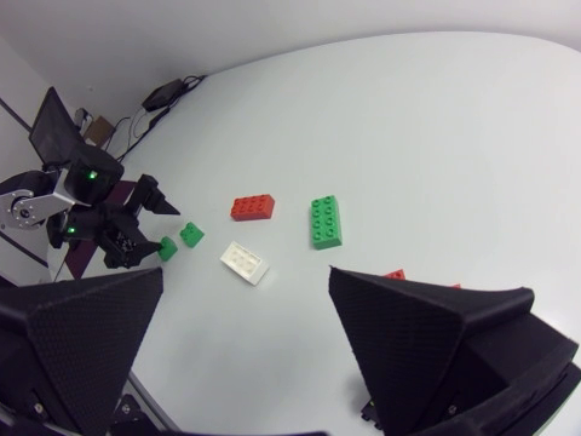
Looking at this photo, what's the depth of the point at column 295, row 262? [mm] Approximately 341 mm.
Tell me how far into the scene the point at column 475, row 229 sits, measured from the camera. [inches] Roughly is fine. Approximately 10 in.
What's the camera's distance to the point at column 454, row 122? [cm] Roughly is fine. Approximately 34 cm.
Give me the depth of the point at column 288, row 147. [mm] Approximately 471 mm.
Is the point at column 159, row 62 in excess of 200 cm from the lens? No.
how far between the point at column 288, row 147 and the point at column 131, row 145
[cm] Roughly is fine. Approximately 78 cm.
